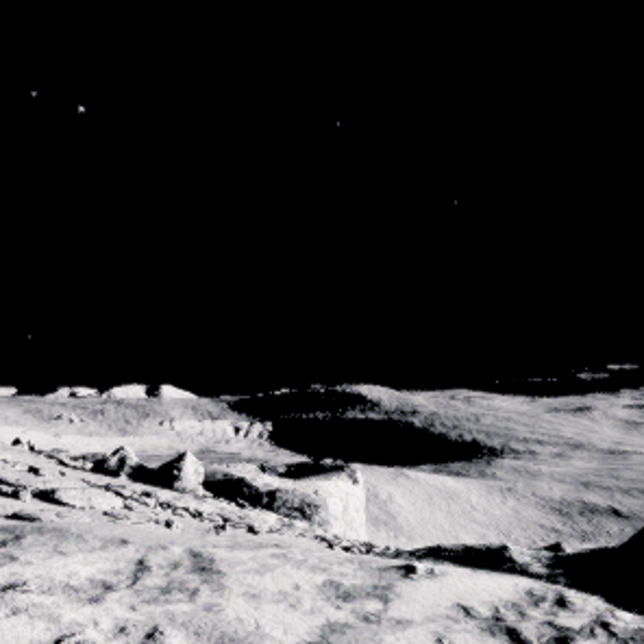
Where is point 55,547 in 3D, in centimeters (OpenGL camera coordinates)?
(-379, -335, -1013)

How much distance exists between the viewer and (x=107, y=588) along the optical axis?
8.63 m

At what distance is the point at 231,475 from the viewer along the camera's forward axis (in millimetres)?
50325

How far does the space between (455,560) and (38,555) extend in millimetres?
6997

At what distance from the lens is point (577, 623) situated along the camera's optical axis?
8.20m

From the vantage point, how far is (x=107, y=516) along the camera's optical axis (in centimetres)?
2117

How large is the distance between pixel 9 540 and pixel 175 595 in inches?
130

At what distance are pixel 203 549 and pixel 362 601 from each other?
300cm

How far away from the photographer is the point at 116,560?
9.76 m

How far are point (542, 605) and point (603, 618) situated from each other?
2.85 ft

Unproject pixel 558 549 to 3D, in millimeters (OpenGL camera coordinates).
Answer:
(5389, -5238, -14665)

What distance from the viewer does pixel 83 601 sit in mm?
8113

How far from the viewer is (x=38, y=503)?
68.0 feet

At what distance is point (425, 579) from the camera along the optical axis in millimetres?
9898

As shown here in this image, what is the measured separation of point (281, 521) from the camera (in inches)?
1235

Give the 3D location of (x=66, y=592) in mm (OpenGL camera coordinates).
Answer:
(-3041, -3337, -8352)

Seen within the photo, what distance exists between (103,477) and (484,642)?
3399 centimetres
